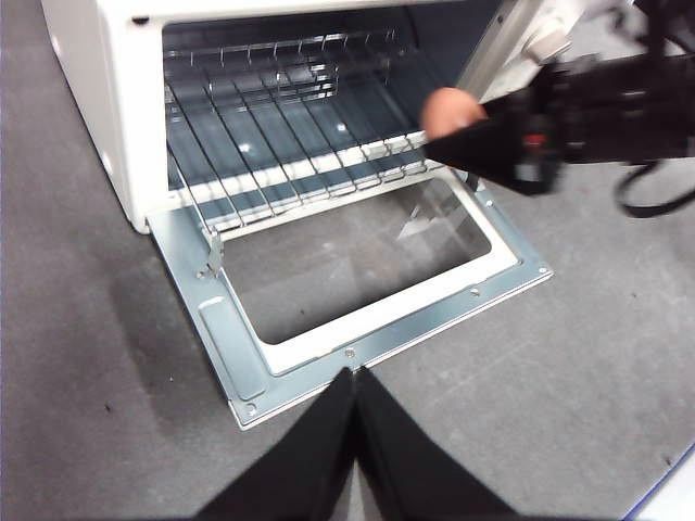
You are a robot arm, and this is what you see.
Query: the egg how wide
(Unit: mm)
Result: 39
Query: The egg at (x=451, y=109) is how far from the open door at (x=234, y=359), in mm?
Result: 224
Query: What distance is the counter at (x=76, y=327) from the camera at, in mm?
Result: 335
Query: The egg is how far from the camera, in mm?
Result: 341
